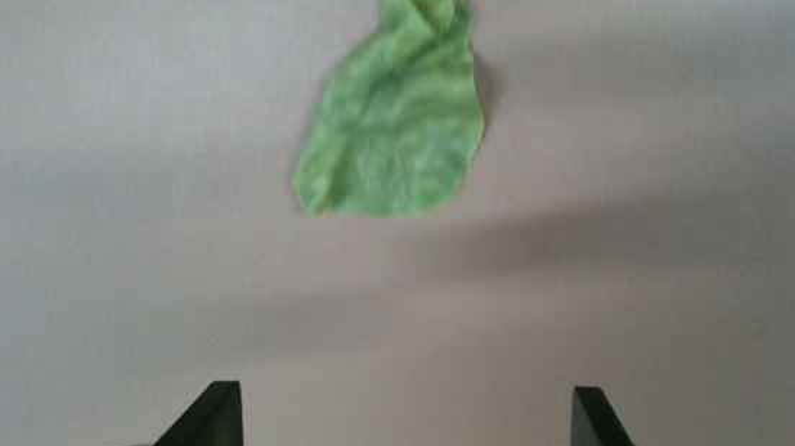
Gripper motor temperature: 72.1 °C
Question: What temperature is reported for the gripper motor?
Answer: 72.1 °C

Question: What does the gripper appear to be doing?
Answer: Probably approaching an item to pick up

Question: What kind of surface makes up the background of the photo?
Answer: It is a plain, smooth-looking surface in a pale pinkish grey.

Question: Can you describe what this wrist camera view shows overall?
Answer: A crumpled, leaf-like green piece lies on a plain, pale greyish surface near the top of the view. Two dark gripper fingertips poke in at the bottom edge, and soft shadows fall across the surface.

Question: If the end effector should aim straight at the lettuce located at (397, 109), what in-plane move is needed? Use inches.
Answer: left: 0.5 inches, up: 3.8 inches

